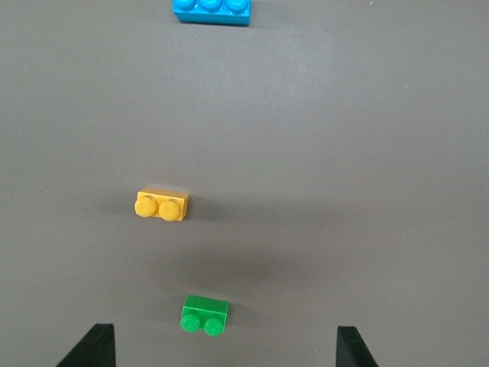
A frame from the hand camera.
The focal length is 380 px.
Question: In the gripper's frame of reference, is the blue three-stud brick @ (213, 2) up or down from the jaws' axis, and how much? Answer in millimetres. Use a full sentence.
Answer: For the arm to point straight at the blue three-stud brick @ (213, 2), its up/down shift in the gripper's frame is 259 millimetres up.

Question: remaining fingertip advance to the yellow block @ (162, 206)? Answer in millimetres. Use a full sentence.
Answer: Measured along the approach axis, the fingertips are short of the yellow block @ (162, 206) by 324 millimetres.

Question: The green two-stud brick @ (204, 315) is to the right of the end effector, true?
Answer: No

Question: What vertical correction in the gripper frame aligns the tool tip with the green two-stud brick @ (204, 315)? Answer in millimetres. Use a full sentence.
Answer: The gripper's vertical error to the green two-stud brick @ (204, 315), expressed in its own frame, is 142 millimetres down.

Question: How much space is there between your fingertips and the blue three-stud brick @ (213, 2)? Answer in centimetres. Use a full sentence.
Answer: The separation between the fingertips and the blue three-stud brick @ (213, 2) measures 39.8 centimetres.

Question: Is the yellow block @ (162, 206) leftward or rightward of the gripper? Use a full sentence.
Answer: Horizontally, the yellow block @ (162, 206) is offset from the gripper to the left.

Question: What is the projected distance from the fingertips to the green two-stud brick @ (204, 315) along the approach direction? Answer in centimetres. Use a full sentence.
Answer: In the pointing direction, the distance still to close between the jaws and the green two-stud brick @ (204, 315) is 35.1 centimetres.

